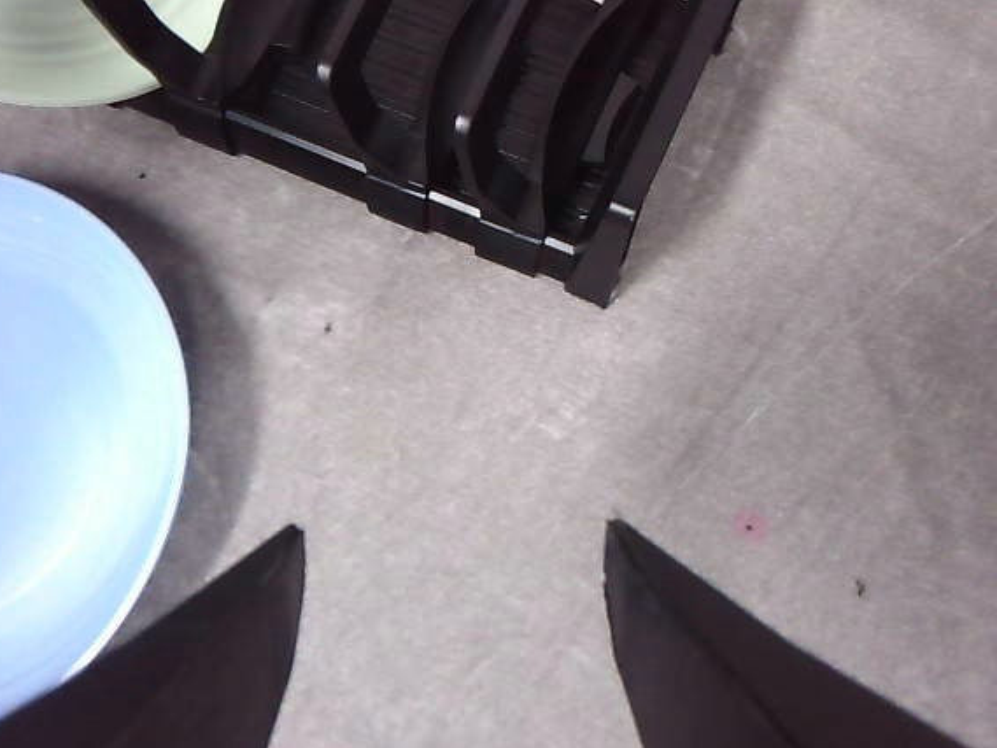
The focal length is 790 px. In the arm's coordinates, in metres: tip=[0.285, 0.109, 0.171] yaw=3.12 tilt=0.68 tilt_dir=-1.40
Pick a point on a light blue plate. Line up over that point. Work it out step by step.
Light blue plate: pixel (34, 388)
Where the gripper would land: (514, 578)
Offset right in the image ≈ -0.172 m
Offset up in the image ≈ 0.065 m
Image right, in the arm's axes = (cos(yaw), sin(yaw)) = (cos(3.12), sin(3.12)) = (-1.000, 0.022)
Image up, in the arm's axes = (-sin(yaw), cos(yaw)) = (-0.022, -1.000)
Move = offset right × image right + offset up × image up = -0.172 × (-1.000, 0.022) + 0.065 × (-0.022, -1.000) = (0.171, -0.069) m
New position = tip + move = (0.285, 0.109) + (0.171, -0.069) = (0.456, 0.040) m
Length of the move = √(0.171² + (-0.069)²) = 0.184 m
Lined up before moving (within 0.02 m)? 0.184 ≥ 0.02, so no
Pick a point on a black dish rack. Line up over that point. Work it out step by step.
Black dish rack: pixel (489, 91)
Where the gripper would land: (514, 578)
Offset right in the image ≈ 0.000 m
Offset up in the image ≈ 0.127 m
Image right, in the arm's axes = (cos(yaw), sin(yaw)) = (cos(3.12), sin(3.12)) = (-1.000, 0.022)
Image up, in the arm's axes = (-sin(yaw), cos(yaw)) = (-0.022, -1.000)
Move = offset right × image right + offset up × image up = 0.000 × (-1.000, 0.022) + 0.127 × (-0.022, -1.000) = (-0.003, -0.127) m
New position = tip + move = (0.285, 0.109) + (-0.003, -0.127) = (0.282, -0.018) m
Length of the move = √((-0.003)² + (-0.127)²) = 0.127 m
Lined up before moving (within 0.02 m)? 0.127 ≥ 0.02, so no
